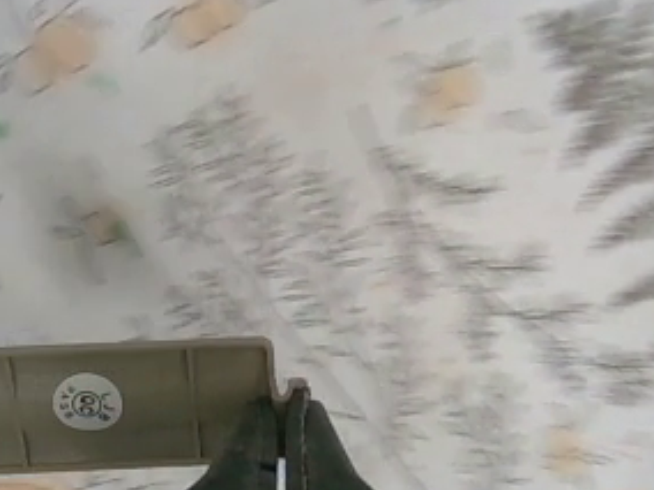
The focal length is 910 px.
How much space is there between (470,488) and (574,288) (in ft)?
0.21

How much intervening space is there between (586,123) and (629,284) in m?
0.05

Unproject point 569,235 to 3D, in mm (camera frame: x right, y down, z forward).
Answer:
(65, -2, 246)

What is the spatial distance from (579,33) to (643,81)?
0.075ft

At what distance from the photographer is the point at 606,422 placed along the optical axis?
0.854 feet

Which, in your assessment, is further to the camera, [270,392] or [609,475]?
[609,475]

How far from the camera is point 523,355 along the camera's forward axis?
0.25 metres

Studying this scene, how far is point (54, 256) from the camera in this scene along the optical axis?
21.5 cm

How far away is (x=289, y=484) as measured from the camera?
0.347ft

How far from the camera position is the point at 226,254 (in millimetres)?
225

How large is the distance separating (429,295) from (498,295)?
0.02 m

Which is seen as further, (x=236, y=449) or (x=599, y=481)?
(x=599, y=481)

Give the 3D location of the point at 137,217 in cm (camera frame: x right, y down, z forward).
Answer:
(-4.6, -0.6, 21.8)

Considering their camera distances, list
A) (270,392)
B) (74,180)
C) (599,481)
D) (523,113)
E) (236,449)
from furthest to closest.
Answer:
(599,481) → (523,113) → (74,180) → (270,392) → (236,449)

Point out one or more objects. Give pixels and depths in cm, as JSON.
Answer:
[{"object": "cover", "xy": [97, 406], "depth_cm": 14.4}]

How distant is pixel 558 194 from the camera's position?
243mm

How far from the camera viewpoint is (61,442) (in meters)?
0.15

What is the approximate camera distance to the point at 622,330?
10.06 inches
